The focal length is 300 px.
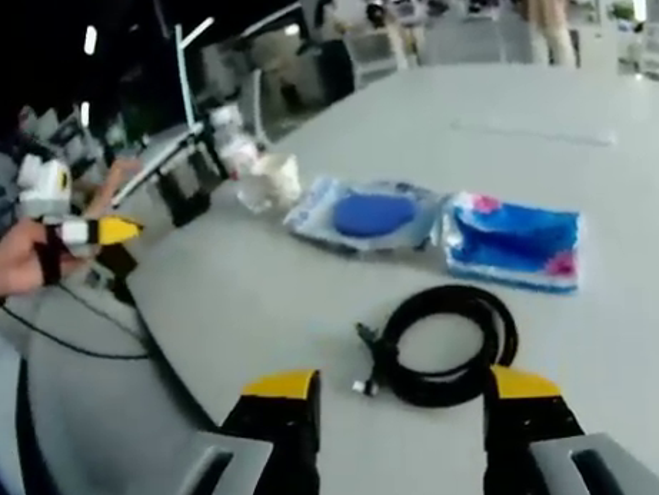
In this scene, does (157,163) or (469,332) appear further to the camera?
(157,163)

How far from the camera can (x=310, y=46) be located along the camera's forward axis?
3368 mm

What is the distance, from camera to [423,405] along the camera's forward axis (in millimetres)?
182

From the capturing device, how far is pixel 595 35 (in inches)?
57.17

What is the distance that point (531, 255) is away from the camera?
23.4 cm

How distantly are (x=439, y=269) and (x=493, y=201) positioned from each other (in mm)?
107

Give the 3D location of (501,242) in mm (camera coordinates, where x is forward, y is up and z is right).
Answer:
(249, 4, 157)

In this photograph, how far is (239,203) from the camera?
551 millimetres

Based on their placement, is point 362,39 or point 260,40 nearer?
point 362,39

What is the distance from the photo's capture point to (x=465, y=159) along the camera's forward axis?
0.40 m

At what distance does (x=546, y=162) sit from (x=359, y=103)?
58.1 cm

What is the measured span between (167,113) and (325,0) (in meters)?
3.48

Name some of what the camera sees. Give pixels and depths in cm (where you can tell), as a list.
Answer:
- disc packet [370,215]: 35.6 cm
- cup [272,182]: 39.7 cm
- black cable [438,344]
- blue packet [513,245]: 24.2 cm

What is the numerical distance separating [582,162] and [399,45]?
255.6 cm

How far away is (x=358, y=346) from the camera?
24.9cm

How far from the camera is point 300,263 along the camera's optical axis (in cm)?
35.6

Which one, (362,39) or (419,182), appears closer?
(419,182)

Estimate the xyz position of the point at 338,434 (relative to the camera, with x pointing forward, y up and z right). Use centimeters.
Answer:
(19.8, -13.9, 0.0)
